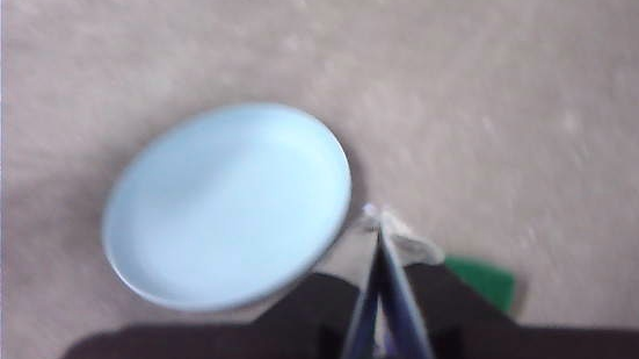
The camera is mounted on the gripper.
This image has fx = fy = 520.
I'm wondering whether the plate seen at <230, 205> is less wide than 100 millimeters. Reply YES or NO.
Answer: NO
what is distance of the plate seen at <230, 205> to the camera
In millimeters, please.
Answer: 457 millimeters
